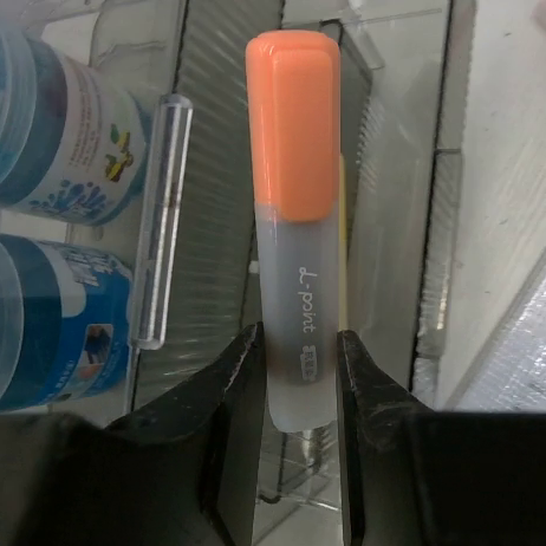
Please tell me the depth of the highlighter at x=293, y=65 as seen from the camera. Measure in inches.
~4.2 inches
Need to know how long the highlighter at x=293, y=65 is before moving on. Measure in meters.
~0.110 meters
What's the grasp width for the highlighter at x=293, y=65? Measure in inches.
~0.9 inches
